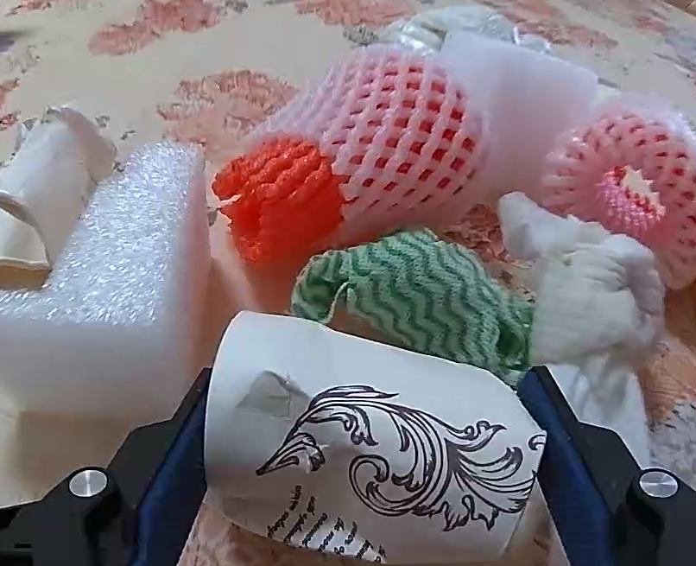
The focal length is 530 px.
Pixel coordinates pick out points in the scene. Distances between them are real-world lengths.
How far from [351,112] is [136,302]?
0.10 meters

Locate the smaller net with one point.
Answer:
[279,199]

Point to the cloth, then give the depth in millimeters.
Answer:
(426,302), 165 millimeters

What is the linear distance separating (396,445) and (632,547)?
46mm

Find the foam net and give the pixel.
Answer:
[400,143]

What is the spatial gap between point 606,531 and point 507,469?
0.03 meters

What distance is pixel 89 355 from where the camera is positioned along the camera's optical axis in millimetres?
127

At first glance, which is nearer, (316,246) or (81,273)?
(81,273)

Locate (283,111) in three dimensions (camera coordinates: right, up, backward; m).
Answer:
(-0.025, 0.065, -0.195)

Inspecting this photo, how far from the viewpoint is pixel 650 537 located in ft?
0.21

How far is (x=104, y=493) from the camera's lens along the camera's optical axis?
0.239ft

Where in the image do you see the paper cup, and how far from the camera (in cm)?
(374, 454), 9.5 cm

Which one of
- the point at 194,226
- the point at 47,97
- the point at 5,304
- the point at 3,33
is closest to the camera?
the point at 5,304

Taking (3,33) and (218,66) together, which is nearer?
(218,66)

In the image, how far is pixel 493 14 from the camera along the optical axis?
28.4 cm

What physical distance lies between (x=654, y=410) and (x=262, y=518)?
14.7 centimetres

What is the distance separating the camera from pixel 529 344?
0.529 ft

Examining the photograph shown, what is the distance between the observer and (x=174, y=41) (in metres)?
0.37

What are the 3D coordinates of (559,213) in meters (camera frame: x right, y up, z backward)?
(0.085, 0.027, -0.201)

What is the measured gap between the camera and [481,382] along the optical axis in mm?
109

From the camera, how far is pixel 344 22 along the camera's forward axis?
41.8 cm
